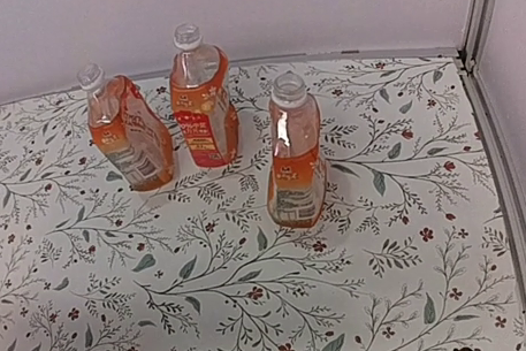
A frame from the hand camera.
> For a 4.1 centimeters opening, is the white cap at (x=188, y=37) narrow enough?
yes
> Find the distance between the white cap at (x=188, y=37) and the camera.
39.4 centimeters
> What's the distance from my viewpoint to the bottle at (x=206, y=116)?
43.3 centimeters
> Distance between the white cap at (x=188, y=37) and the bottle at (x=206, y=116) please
9.2 centimeters
